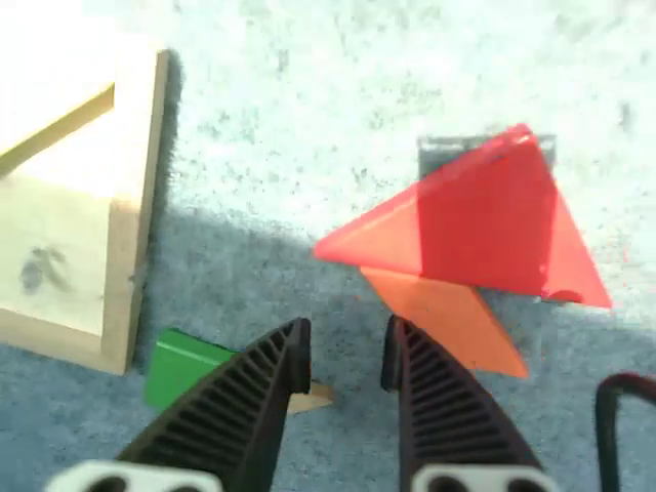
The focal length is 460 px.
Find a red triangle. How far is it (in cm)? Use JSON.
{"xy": [486, 220], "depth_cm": 13.3}
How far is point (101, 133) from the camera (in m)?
0.136
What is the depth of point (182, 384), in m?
0.182
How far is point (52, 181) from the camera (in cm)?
14.5
